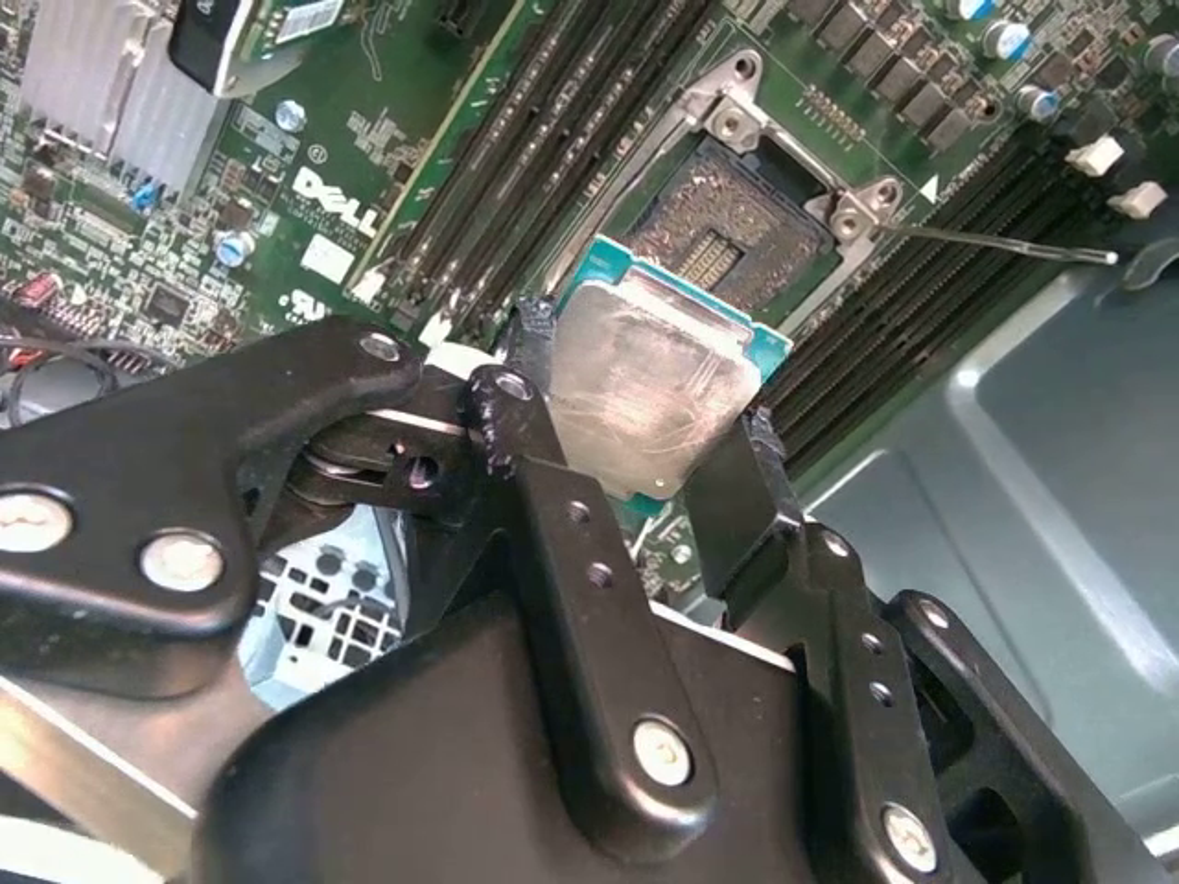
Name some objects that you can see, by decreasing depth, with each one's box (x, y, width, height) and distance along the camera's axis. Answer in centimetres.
- black memory slot: [763, 142, 329, 333], 23.5 cm
- white plastic connector: [418, 311, 35, 37], 21.9 cm
- blue capacitor: [214, 232, 42, 37], 21.5 cm
- metal CPU socket: [625, 142, 206, 169], 21.2 cm
- white plastic connector: [350, 269, 37, 37], 20.7 cm
- green motherboard: [0, 0, 1179, 361], 20.1 cm
- white plastic connector: [1107, 180, 61, 41], 19.4 cm
- black memory slot: [461, 0, 252, 332], 19.1 cm
- blue capacitor: [1017, 85, 44, 38], 19.0 cm
- black memory slot: [451, 0, 210, 293], 18.9 cm
- black memory slot: [400, 0, 208, 276], 18.7 cm
- white plastic connector: [1065, 134, 61, 43], 18.7 cm
- silver heat sink: [22, 0, 205, 193], 18.6 cm
- blue capacitor: [982, 20, 50, 41], 18.1 cm

